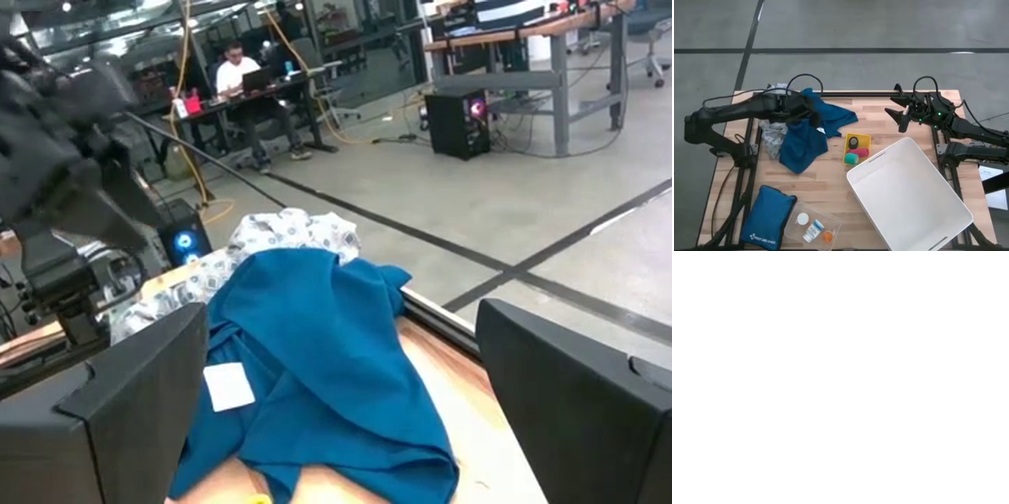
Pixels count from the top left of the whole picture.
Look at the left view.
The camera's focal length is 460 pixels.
From the wrist camera view, how far is the garment at x=312, y=352 from the fingertips? Report lengths in mm. Return JSON. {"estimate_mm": 355}
